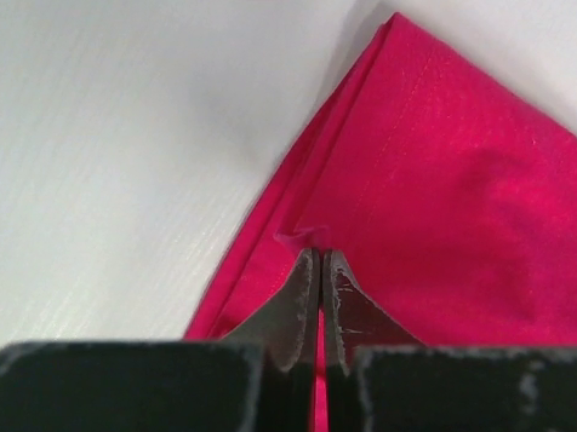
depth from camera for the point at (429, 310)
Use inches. 7.6 in
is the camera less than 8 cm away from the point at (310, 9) no
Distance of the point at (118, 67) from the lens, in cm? 18.2 cm
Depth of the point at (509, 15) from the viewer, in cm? 16.6 cm
